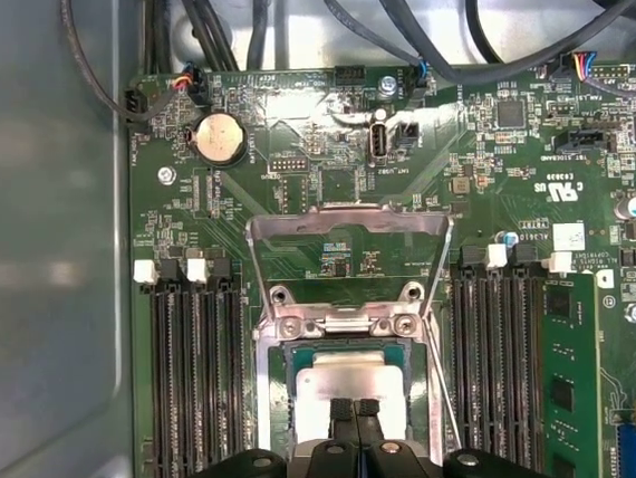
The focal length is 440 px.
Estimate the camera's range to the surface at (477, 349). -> 17.9 cm
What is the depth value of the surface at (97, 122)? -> 17.1 cm
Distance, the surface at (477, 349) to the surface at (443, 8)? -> 15.3 cm
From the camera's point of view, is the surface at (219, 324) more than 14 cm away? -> yes
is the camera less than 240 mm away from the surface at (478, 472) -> yes
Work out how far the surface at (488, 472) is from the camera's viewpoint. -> 9.9 cm
